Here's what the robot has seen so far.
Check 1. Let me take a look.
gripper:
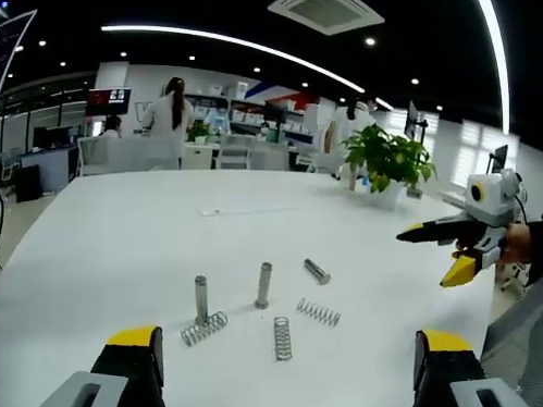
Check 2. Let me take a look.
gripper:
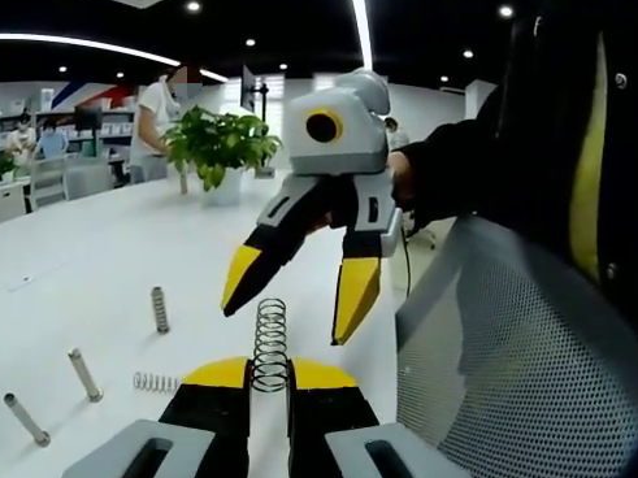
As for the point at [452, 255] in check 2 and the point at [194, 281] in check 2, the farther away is the point at [194, 281] in check 2.
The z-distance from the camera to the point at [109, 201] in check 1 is 52.9 cm.
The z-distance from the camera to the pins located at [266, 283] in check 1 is 24.6 cm.
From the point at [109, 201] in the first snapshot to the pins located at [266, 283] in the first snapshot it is 54.0 cm.
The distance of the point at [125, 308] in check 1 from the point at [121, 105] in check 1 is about 333.4 cm.
